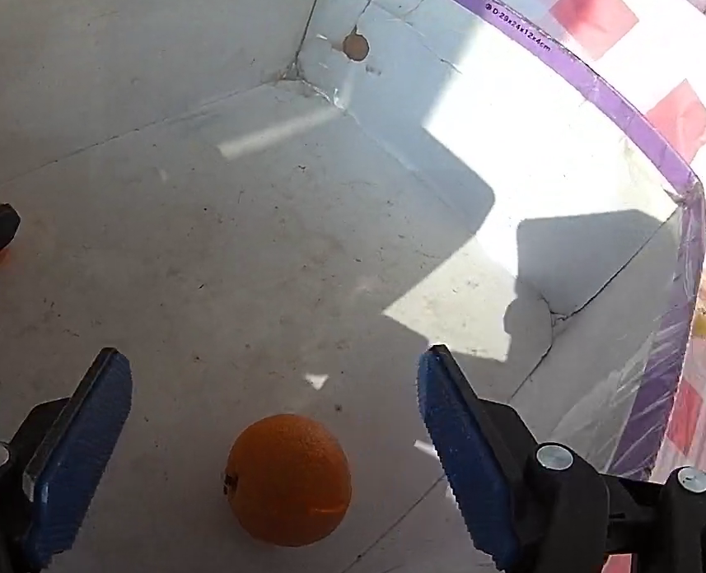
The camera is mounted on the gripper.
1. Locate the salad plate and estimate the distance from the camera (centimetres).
Not in the image
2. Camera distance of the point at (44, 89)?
19 cm
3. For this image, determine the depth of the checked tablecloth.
32 cm
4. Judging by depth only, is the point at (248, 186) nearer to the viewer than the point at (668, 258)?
No
